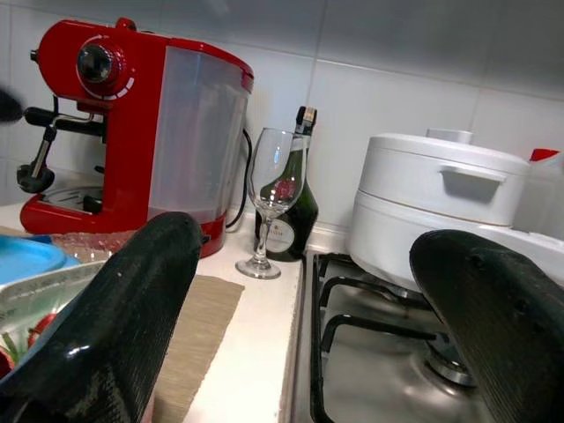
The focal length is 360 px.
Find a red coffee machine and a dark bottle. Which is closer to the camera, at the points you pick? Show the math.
Red coffee machine: at (163, 99), depth ≈ 42.3 cm
Dark bottle: at (291, 228), depth ≈ 52.8 cm
Depths: 42.3 < 52.8
Closer to the camera: red coffee machine
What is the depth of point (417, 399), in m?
0.284
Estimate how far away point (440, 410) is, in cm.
27.6
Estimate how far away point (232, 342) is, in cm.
31.8
